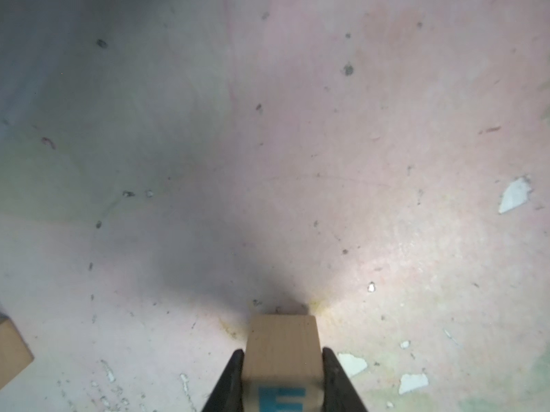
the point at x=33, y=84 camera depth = 8.5 centimeters
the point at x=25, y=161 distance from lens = 9.4 centimeters
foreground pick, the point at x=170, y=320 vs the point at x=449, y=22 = the point at x=449, y=22
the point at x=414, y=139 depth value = 7.6 centimeters
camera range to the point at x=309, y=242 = 9.1 centimeters
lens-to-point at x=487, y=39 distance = 6.7 centimeters
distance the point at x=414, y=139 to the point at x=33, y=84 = 13.0 centimeters
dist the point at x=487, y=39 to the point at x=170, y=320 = 15.4 centimeters
